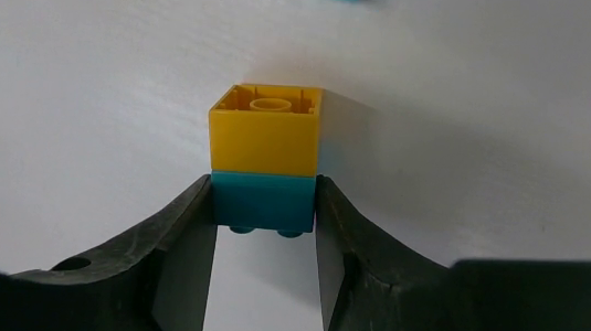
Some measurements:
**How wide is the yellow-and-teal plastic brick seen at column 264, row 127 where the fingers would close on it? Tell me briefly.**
3.1 cm wide.

